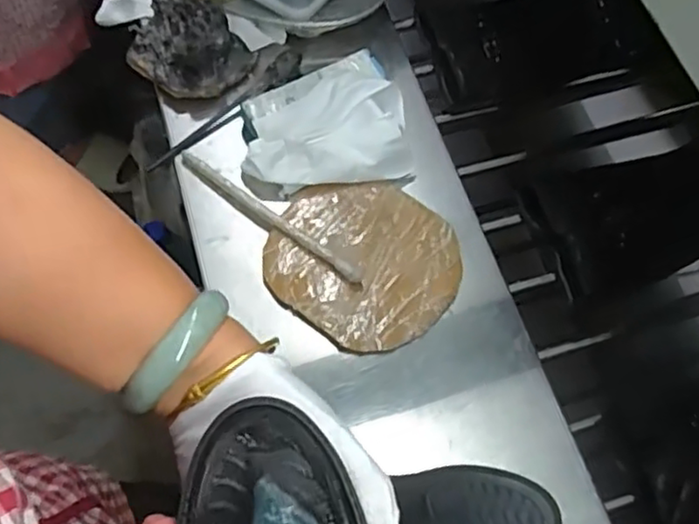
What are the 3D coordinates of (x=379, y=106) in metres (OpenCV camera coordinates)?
(0.027, -0.140, 0.609)

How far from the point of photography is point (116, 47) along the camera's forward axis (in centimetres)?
142.3

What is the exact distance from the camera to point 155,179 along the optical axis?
39.21 inches

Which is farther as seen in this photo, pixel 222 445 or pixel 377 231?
pixel 377 231

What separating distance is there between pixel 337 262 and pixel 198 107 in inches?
8.43

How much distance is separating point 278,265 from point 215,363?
245 mm

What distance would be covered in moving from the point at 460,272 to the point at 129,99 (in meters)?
1.209

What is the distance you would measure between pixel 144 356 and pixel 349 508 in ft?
0.379

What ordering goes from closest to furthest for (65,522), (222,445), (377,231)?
(222,445)
(65,522)
(377,231)

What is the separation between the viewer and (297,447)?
11.15 inches

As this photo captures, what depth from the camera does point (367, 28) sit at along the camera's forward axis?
0.678 meters

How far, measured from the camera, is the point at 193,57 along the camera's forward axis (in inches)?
24.03

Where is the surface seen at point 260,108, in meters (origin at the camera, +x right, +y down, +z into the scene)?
(-0.079, -0.136, 0.603)

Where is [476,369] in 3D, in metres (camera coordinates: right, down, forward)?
(0.102, 0.086, 0.540)

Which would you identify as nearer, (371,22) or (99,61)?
(371,22)

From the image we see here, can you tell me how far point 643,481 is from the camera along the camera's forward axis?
51.1cm

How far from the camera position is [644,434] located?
51.9 centimetres

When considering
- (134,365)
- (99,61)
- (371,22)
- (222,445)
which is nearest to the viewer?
(222,445)

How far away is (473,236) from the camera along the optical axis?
0.601 metres

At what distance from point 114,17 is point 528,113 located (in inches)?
17.10

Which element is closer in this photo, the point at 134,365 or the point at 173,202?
the point at 134,365

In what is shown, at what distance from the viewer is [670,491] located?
1.650 feet

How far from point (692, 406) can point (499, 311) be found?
16.4cm
